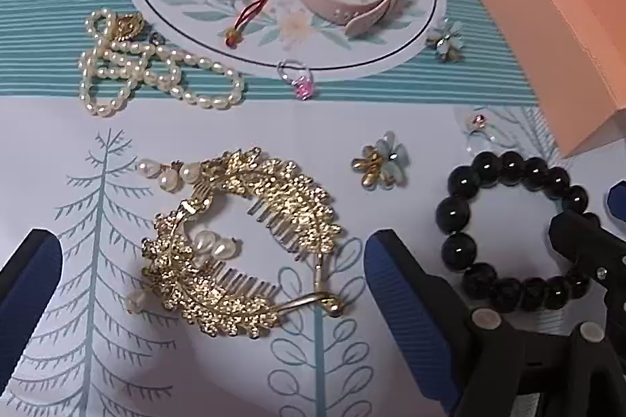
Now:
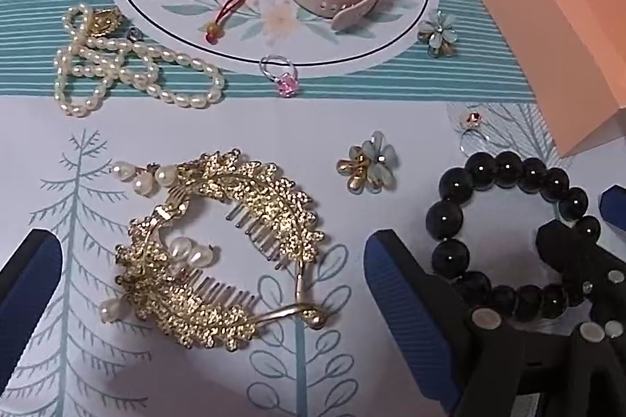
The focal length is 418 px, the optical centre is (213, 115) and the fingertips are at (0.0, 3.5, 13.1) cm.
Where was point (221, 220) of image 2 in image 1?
[243, 214]
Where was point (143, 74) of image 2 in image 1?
[167, 77]
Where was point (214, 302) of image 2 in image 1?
[237, 292]
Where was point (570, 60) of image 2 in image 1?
[571, 64]
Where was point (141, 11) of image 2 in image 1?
[162, 17]
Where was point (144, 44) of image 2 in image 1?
[166, 48]
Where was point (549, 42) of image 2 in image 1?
[551, 47]
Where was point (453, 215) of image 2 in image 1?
[461, 211]
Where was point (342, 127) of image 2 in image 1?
[356, 127]
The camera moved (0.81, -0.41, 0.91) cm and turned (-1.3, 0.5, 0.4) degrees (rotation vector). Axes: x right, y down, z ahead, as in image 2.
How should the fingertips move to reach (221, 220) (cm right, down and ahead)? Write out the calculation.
Same point in image 1: (243, 214)
Lens distortion: small
Corrected for the turn = (243, 214) rotated by (1.3, -0.5, -0.4) degrees = (240, 204)
Parallax in x = 240 - 221 = 19 px
Pixels from centre = 240 - 213 = 27 px
Depth = (focal length · move right - pixels from centre · move ahead) / parallax = (418 · 0.81 - 27 · 0.91) / 19 = (338.58 - 24.57) / 19 = 314.01 / 19 = 16.5 cm
Right of the camera = (x - centre x) · depth / focal length = (221 - 213) · 16.5 / 418 = 0.3 cm
Down from the camera = (y - centre y) · depth / focal length = (220 - 115) · 16.5 / 418 = 4.1 cm
Offset = (right, down, depth) - fingertips = (0.3, 4.1, 16.5) - (0.0, 3.5, 13.1) = (0.3, 0.6, 3.4) cm
If I closed now, would that point be between the fingertips? no
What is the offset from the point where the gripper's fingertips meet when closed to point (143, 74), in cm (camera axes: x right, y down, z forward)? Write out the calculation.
Same point in image 1: (167, 77)
Lens distortion: small
Corrected for the turn = (167, 77) rotated by (1.3, -0.5, -0.4) degrees = (163, 68)
Parallax in x = 163 - 143 = 20 px
Pixels from centre = 163 - 213 = -50 px
Depth = (focal length · move right - pixels from centre · move ahead) / parallax = (418 · 0.81 - (-50) · 0.91) / 20 = (338.58 - (-45.5)) / 20 = 384.08 / 20 = 19.2 cm
Right of the camera = (x - centre x) · depth / focal length = (143 - 213) · 19.2 / 418 = -3.2 cm
Down from the camera = (y - centre y) · depth / focal length = (74 - 115) · 19.2 / 418 = -1.9 cm
Offset = (right, down, depth) - fingertips = (-3.2, -1.9, 19.2) - (0.0, 3.5, 13.1) = (-3.2, -5.4, 6.1) cm
If I closed now, would that point be between the fingertips? no
